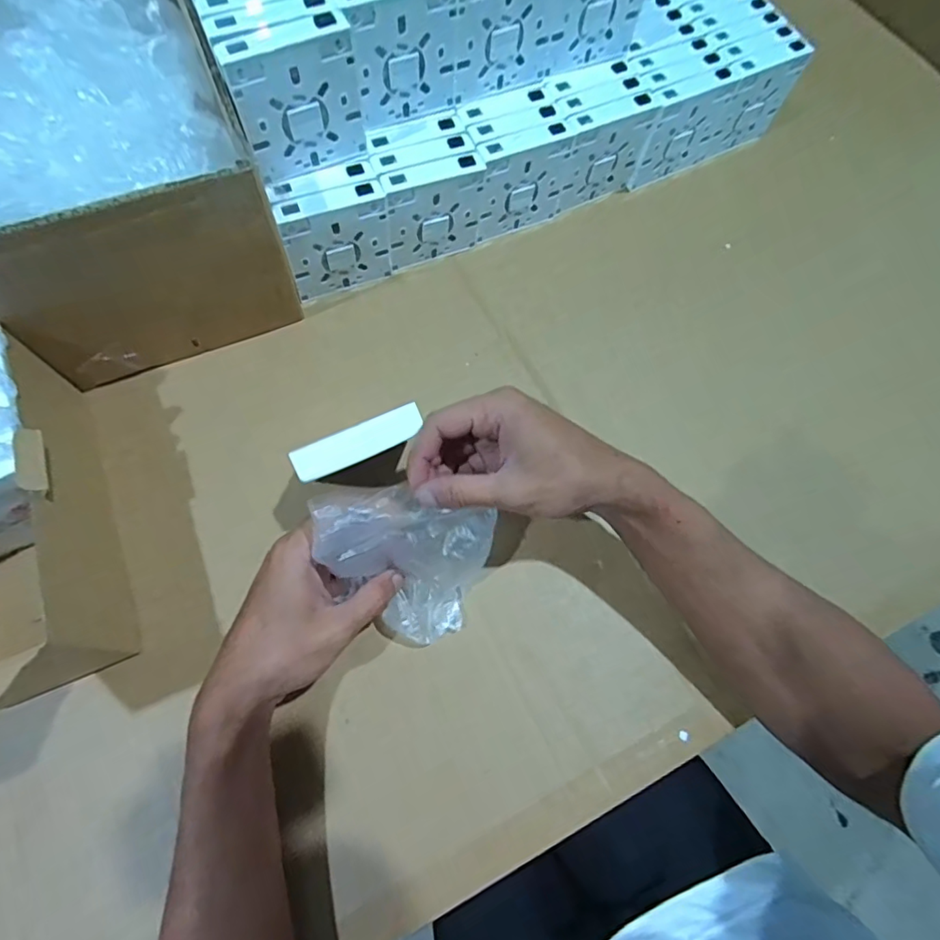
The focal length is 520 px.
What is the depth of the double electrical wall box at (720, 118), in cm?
50.4
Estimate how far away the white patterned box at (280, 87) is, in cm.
36.3
